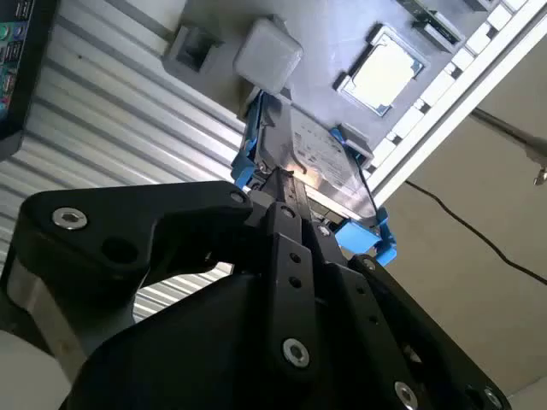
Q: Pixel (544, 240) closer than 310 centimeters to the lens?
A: yes
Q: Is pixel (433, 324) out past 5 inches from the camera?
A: no
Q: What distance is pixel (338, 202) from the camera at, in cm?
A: around 21.1 centimeters
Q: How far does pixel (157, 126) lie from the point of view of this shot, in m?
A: around 0.341 meters
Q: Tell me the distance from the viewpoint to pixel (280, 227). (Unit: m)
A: around 0.110 meters
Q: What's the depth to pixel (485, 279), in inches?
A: around 64.4 inches
